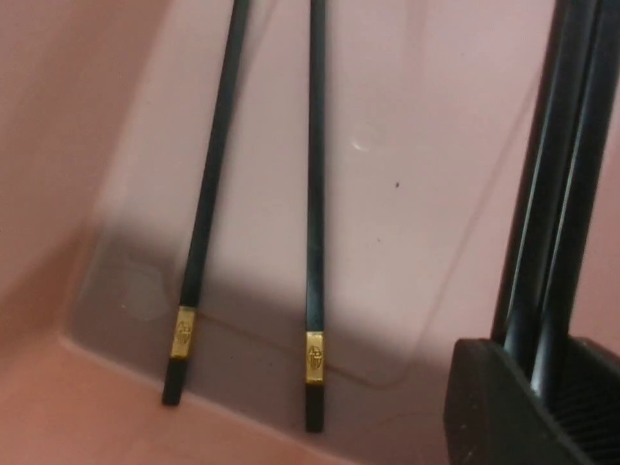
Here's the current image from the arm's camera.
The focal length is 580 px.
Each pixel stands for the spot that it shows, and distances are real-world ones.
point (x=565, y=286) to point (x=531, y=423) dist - 1.2 inches
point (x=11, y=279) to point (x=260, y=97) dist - 4.3 inches
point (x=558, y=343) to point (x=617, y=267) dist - 4.6 inches
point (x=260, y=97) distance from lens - 8.8 inches
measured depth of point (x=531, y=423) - 3.5 inches
